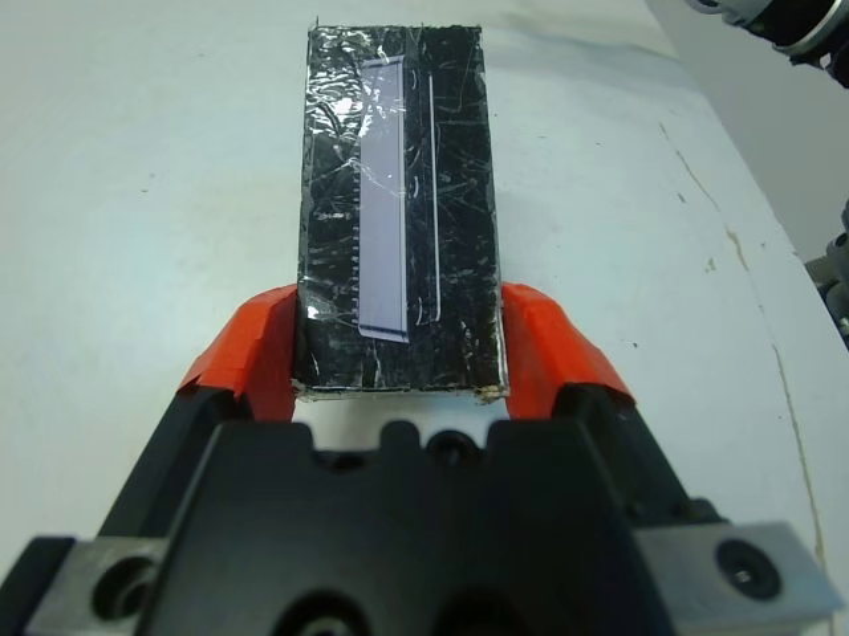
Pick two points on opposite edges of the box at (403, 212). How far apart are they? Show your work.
Actual size ≈ 5.7 cm
Endpoints: (301, 212), (494, 212)
Size in pixels = 494 − 301 = 193 px
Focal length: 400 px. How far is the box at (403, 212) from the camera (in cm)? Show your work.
Distance from the camera = focal length × actual size / size in pixels = 400 × 5.7 / 193 = 11.8 cm
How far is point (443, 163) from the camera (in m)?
0.122
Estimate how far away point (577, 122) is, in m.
0.252
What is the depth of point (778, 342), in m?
0.188
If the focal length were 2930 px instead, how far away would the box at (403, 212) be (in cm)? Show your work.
Distance from the camera = focal length × actual size / size in pixels = 2930 × 5.7 / 193 = 86.5 cm
